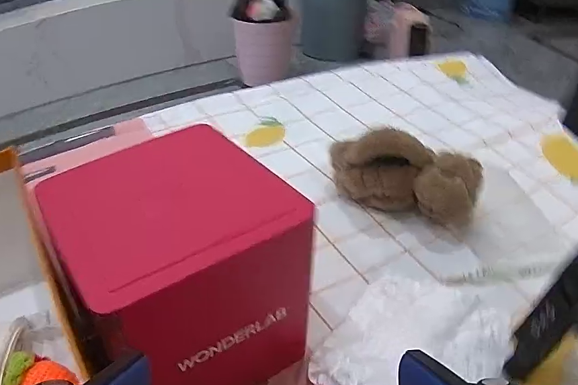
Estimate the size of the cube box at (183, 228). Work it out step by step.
True size ≈ 15.8 cm
Opposite edges: (141, 144), (262, 384)
Size in the image = √((262 - 141)² + (384 - 144)²) = 269 px
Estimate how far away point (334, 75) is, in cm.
62.5
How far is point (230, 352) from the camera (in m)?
0.256
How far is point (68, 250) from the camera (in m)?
0.215
